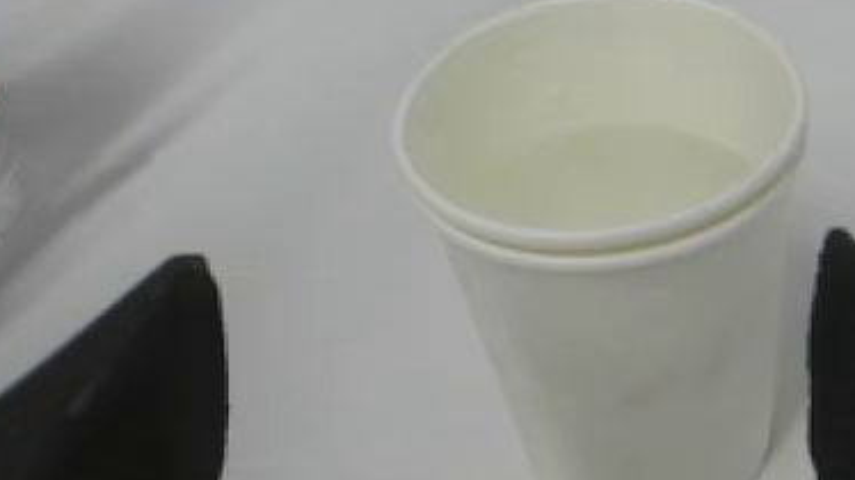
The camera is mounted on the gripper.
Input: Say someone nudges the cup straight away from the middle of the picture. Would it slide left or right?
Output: Right
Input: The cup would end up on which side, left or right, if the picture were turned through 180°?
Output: Left
